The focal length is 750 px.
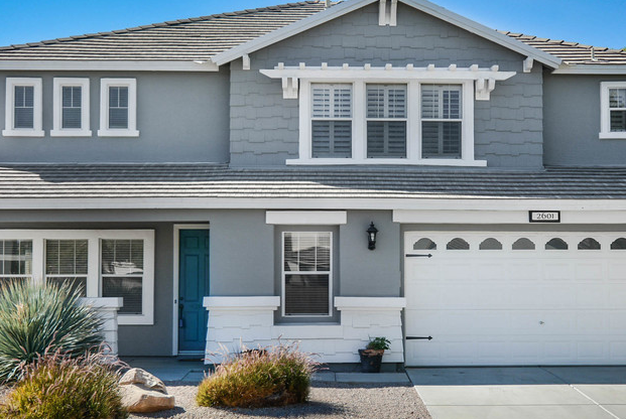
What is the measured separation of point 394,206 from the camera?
13.1 metres

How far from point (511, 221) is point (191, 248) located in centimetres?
634

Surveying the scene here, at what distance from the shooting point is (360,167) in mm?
14449

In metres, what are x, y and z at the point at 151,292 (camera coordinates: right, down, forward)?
(-3.16, 1.64, 14.92)

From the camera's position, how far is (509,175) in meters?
14.3

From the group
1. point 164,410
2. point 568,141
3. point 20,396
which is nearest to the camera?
point 20,396

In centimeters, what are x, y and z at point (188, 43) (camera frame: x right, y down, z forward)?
(-262, -349, 1620)

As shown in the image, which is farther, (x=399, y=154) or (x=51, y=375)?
(x=399, y=154)

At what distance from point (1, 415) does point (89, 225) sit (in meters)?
7.07

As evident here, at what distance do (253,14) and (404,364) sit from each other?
945cm

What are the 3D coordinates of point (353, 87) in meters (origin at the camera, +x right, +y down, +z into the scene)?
(0.79, -2.36, 14.56)

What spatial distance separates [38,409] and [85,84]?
8.83 metres

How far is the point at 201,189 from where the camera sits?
13.6m

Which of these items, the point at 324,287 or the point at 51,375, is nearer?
the point at 51,375

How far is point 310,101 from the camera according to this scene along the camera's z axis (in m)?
14.6

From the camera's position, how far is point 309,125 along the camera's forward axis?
14.6 m

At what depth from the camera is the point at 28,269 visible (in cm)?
1483

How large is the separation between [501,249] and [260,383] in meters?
5.69

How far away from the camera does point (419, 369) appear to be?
1327cm

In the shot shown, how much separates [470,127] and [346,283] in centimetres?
402

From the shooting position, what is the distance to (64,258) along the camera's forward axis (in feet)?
49.1

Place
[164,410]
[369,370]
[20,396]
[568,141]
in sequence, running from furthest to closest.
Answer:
[568,141]
[369,370]
[164,410]
[20,396]

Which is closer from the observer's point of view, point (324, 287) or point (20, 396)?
point (20, 396)
